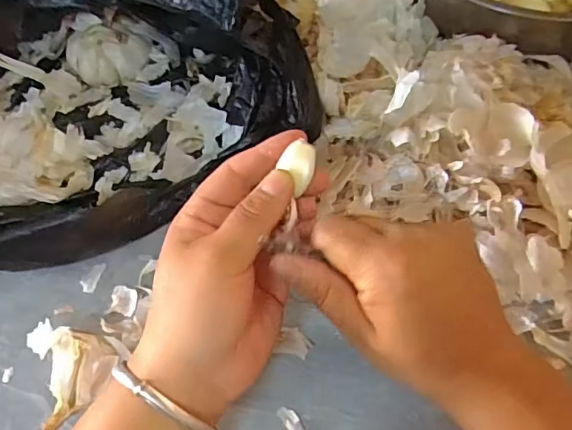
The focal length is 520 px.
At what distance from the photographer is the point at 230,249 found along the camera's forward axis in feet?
0.75

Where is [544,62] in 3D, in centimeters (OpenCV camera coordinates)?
(19.3, -11.4, 38.6)

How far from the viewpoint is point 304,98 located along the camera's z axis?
0.34 m

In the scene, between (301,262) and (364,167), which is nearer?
(301,262)

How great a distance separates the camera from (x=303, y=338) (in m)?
0.32

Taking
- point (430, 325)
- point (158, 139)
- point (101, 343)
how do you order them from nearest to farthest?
point (430, 325) < point (101, 343) < point (158, 139)

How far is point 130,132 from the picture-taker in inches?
15.60

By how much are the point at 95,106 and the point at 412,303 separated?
11.72 inches

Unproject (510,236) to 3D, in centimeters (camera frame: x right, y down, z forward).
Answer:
(14.2, 1.3, 32.7)

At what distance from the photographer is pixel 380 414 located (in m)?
0.30

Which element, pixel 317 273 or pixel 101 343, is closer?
pixel 317 273

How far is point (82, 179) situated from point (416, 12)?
28.1 centimetres

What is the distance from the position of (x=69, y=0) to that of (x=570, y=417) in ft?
1.31

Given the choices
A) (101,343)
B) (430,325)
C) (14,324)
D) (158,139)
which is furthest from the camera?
(158,139)

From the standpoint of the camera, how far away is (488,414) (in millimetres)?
226

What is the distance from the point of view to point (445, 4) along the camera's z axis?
393mm

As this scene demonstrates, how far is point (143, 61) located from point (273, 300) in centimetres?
25.1

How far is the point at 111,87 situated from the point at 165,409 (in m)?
0.28

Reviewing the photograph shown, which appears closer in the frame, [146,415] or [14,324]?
[146,415]

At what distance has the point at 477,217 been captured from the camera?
12.96 inches

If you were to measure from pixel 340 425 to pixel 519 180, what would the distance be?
0.20m

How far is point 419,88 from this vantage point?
0.33 m

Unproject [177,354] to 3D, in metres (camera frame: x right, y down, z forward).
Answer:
(-0.047, 0.060, 0.224)
